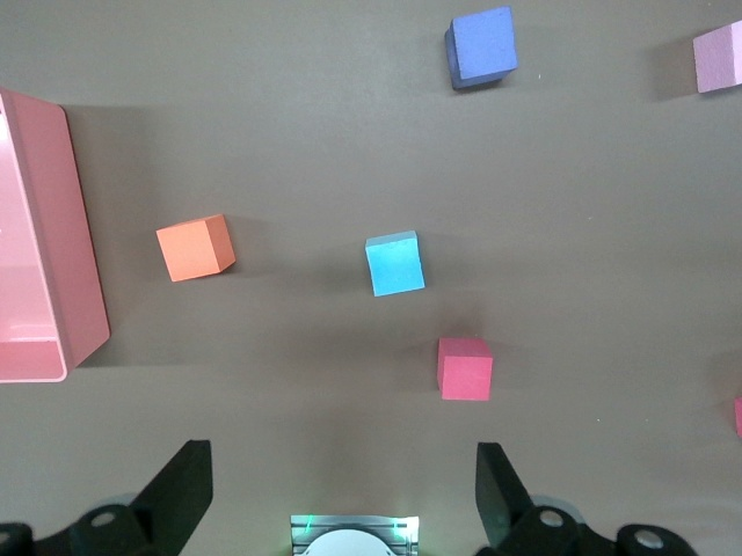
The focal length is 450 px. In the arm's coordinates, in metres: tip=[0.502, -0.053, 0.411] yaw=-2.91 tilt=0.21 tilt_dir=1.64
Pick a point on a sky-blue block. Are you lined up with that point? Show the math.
Sky-blue block: at (392, 255)
Spot straight below the gripper: (376, 246)
Offset right in the picture ≈ 0.018 m
Offset up in the picture ≈ -0.010 m
Picture right, in the arm's axes = (cos(yaw), sin(yaw)) = (cos(-2.91), sin(-2.91)) = (-0.973, -0.230)
Picture up, in the arm's axes = (-sin(yaw), cos(yaw)) = (0.230, -0.973)
Move = offset right × picture right + offset up × picture up = 0.018 × (-0.973, -0.230) + (-0.010) × (0.230, -0.973) = (-0.020, 0.006) m
New position = tip + move = (0.502, -0.053) + (-0.020, 0.006) = (0.482, -0.047) m
Distance to move = √((-0.020)² + 0.006²) = 0.021 m
Lined up (within 0.02 m)? 0.021 ≥ 0.02, so no
